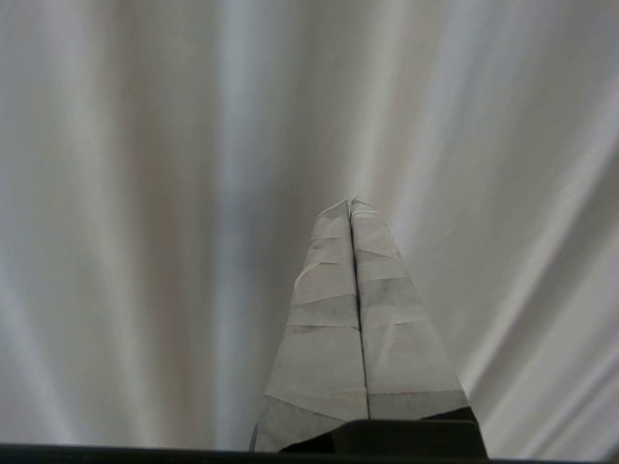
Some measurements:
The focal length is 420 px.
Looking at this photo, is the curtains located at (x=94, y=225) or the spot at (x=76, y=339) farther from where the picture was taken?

spot at (x=76, y=339)

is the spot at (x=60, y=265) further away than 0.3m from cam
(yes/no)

No

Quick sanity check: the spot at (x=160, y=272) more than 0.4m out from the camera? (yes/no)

No

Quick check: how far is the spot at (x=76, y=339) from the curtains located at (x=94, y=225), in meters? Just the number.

0.088

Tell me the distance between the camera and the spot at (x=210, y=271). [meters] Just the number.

0.240

